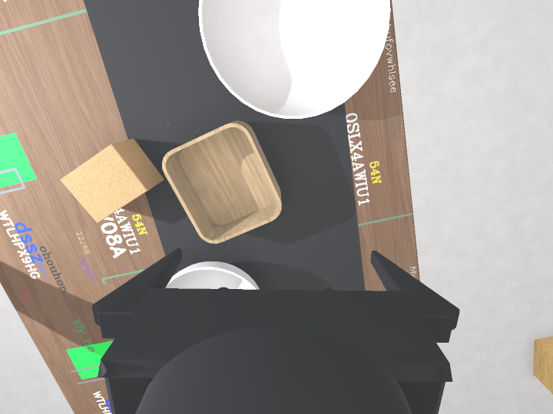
How far away from the viewer does the bowl at 293,50 sit, in mm? Number only.
372
What's the depth to the box at 112,179, in mm? Number only.
362
Which lies at a shorter distance from the camera: the bin at 223,182 or the spot at 289,8?
spot at 289,8
At what distance from the camera does the spot at 103,8 appear, in mm? Number only.
361
What's the camera-distance offset of the spot at 408,26 beyond the spot at 114,294, in mm? Number only.
901
